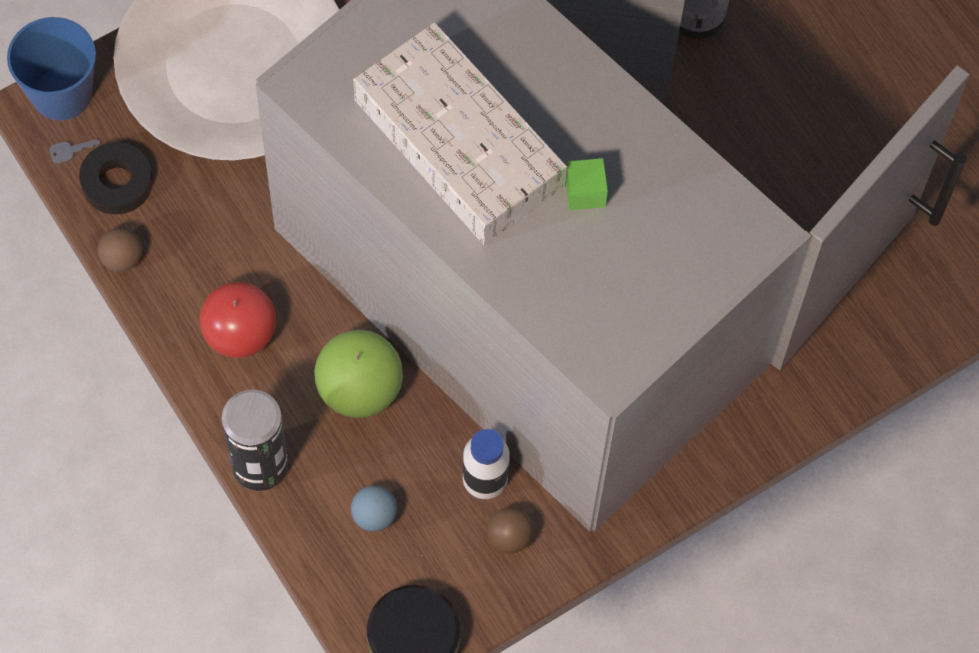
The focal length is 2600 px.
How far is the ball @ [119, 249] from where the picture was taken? Depth: 249 centimetres.
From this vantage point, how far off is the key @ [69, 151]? The camera is 257 centimetres from the key @ [69, 151].
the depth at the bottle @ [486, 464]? 237 centimetres.
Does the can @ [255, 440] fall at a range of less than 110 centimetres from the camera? No.
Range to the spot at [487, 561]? Its depth is about 242 centimetres.
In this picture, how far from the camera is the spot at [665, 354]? Roughly 218 centimetres from the viewpoint.
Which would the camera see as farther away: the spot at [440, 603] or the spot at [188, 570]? The spot at [188, 570] lies farther out.
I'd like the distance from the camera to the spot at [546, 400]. I'd say 225 centimetres.
